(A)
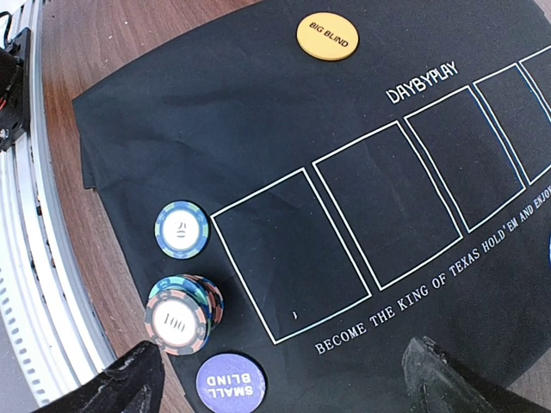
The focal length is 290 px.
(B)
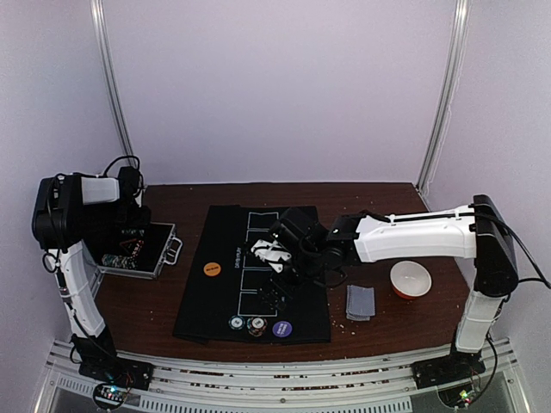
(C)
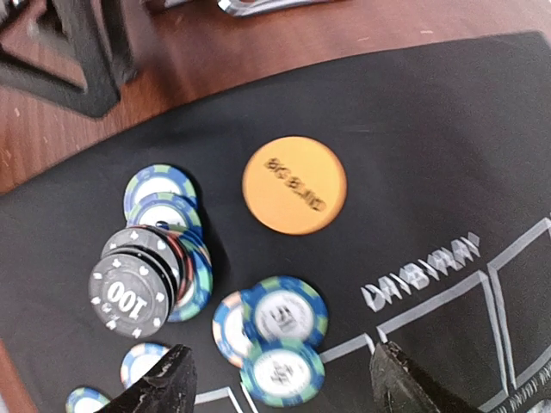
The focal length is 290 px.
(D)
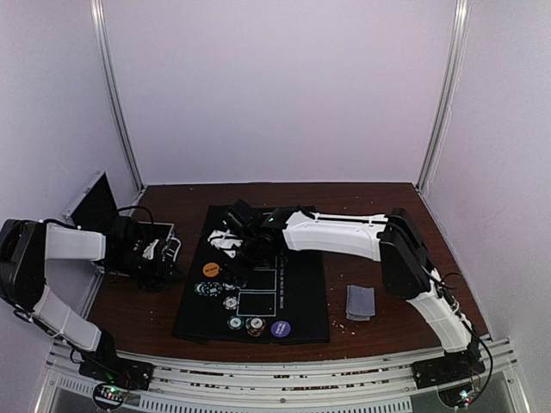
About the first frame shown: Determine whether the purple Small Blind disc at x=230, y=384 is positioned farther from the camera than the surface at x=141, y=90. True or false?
False
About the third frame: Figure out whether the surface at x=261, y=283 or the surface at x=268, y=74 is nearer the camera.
The surface at x=261, y=283
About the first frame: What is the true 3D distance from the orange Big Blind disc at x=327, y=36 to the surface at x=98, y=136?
200 millimetres
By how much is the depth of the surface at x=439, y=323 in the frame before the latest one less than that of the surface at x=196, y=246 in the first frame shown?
55 millimetres
